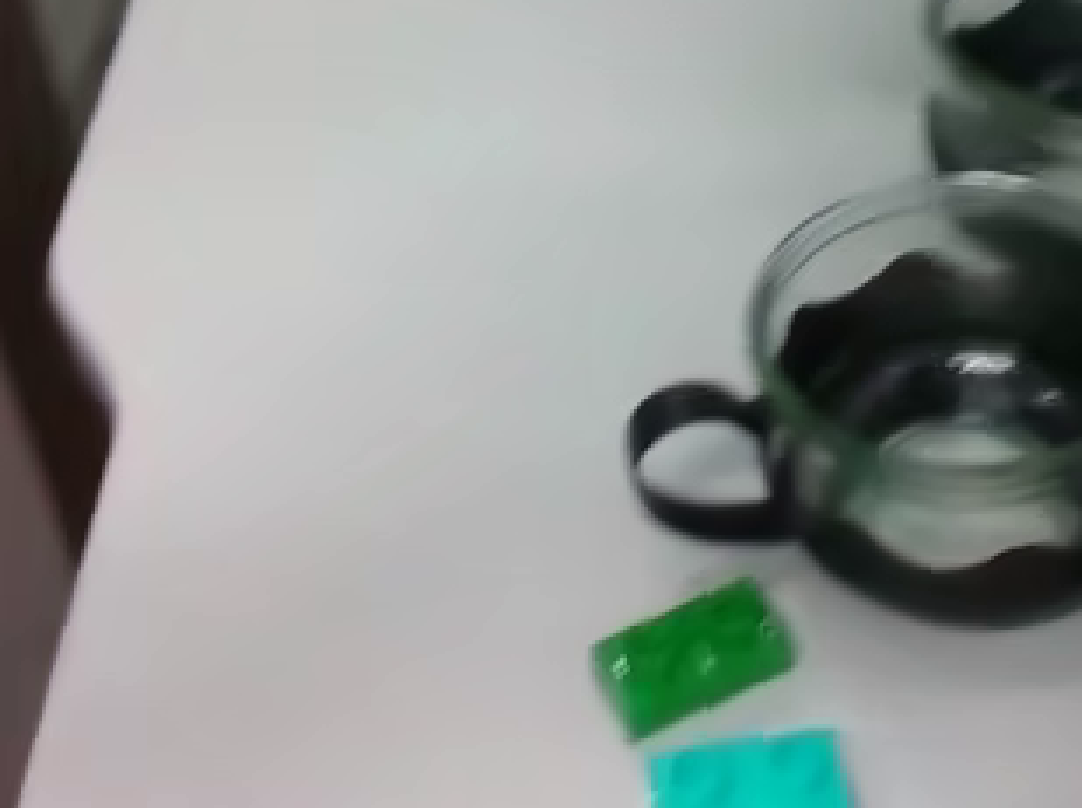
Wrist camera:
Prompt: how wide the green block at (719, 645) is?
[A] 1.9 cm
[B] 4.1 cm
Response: A

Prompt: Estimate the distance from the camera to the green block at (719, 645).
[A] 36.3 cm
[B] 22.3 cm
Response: A

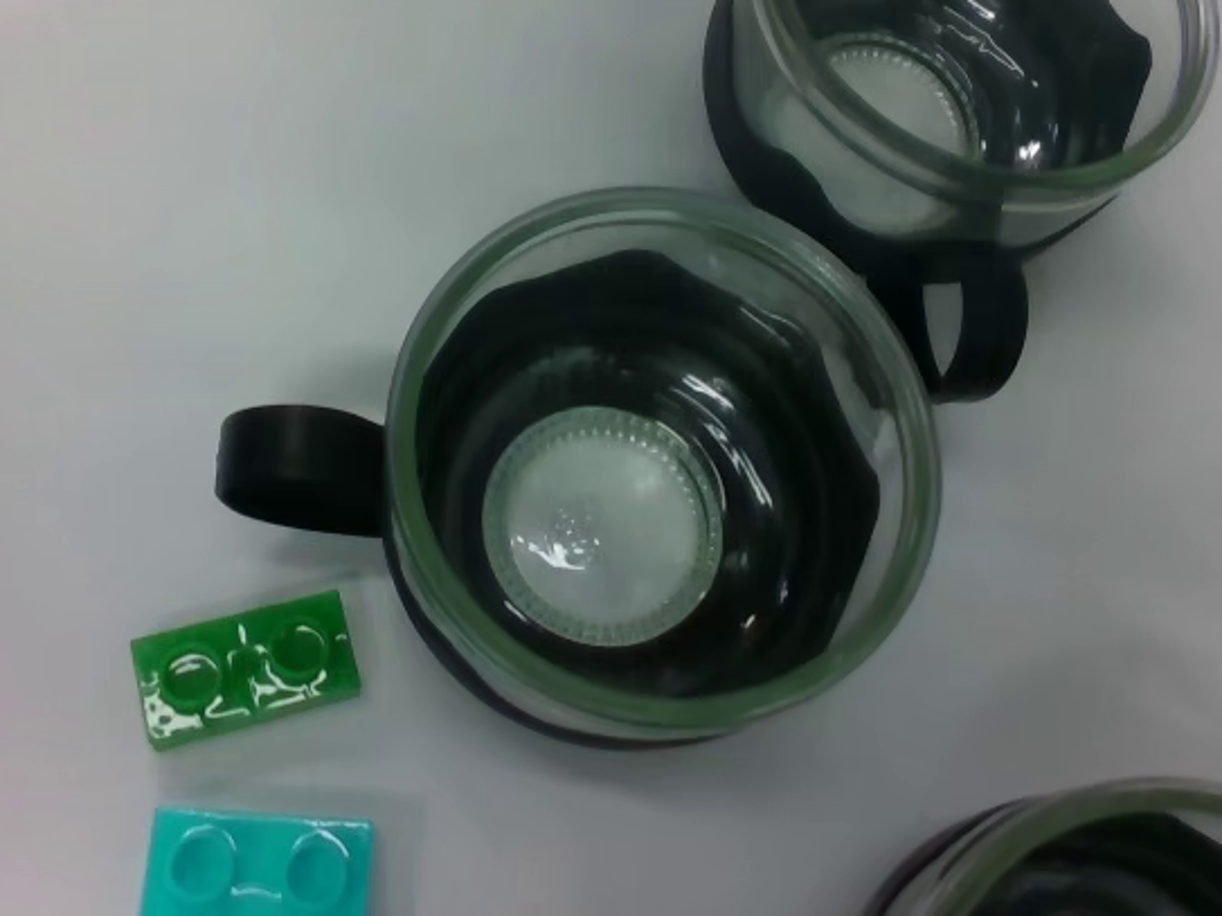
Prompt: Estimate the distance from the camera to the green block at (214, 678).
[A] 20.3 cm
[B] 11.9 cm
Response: A

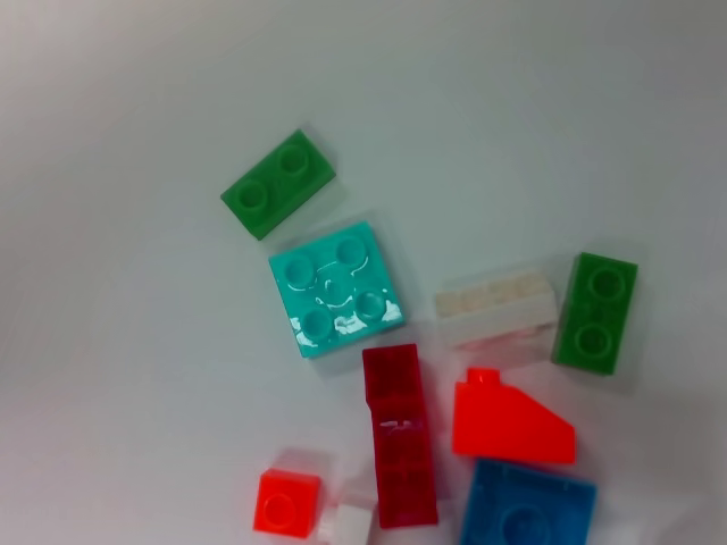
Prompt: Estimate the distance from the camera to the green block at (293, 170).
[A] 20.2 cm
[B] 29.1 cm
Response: A

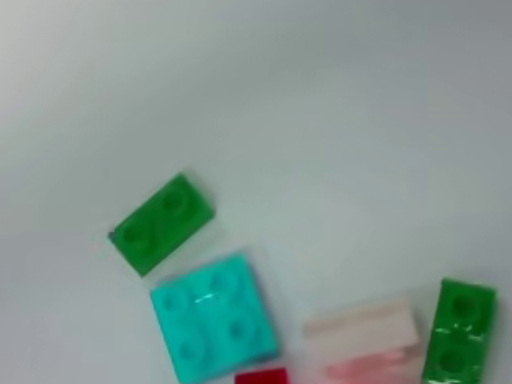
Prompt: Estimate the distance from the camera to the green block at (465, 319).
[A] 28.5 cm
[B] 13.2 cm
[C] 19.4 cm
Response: A

